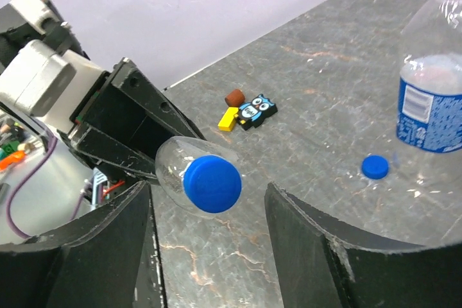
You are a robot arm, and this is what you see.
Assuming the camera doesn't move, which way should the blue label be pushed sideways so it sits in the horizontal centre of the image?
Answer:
Left
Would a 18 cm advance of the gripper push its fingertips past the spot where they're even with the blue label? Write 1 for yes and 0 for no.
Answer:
1
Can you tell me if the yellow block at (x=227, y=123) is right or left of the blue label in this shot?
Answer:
Left
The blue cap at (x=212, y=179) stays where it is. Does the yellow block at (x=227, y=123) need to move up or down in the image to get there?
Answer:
Down
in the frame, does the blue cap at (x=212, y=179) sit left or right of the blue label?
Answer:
Left
